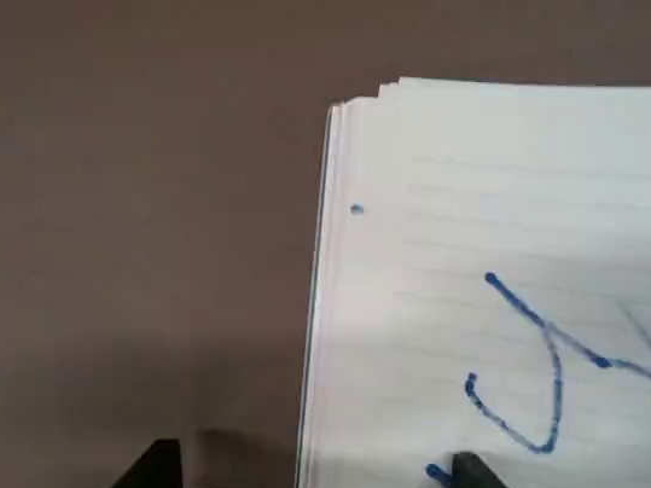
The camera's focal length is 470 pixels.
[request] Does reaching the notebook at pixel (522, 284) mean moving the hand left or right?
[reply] right
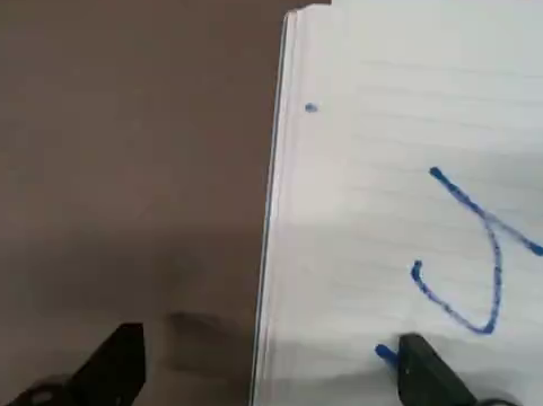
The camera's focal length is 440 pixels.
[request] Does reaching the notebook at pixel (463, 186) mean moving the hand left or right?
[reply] right
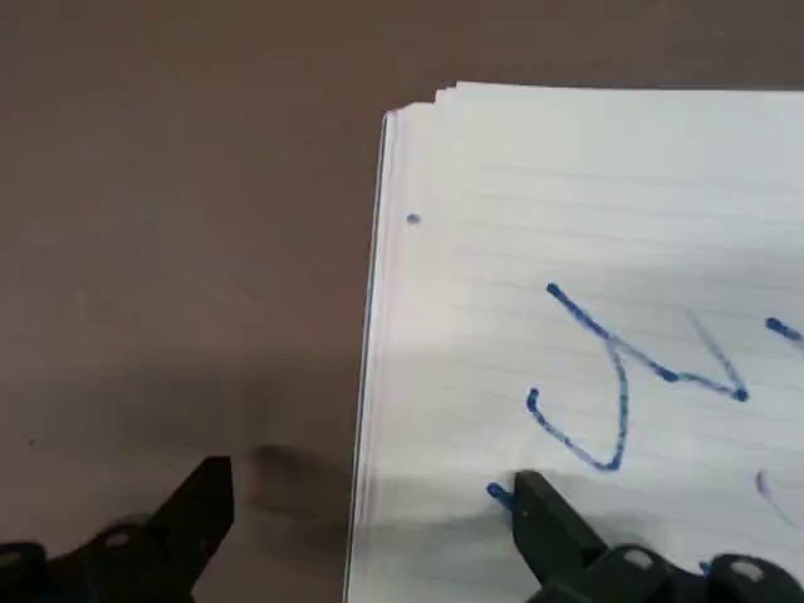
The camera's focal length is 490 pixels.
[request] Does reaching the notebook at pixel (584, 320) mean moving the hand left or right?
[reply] right
